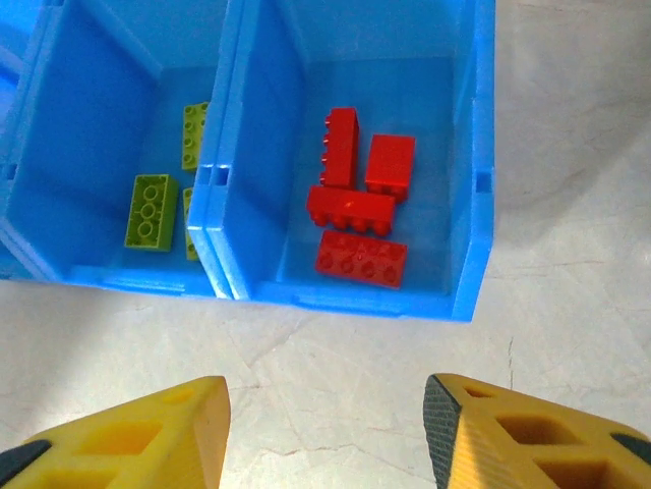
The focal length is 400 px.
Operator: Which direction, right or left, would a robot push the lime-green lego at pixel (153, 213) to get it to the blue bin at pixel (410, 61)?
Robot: Right.
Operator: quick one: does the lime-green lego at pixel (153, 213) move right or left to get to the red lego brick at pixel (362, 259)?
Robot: Right.
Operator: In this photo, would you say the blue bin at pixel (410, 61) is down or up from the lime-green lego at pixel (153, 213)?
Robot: Up.
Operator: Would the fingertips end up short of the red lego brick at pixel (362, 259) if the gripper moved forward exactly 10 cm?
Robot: Yes.
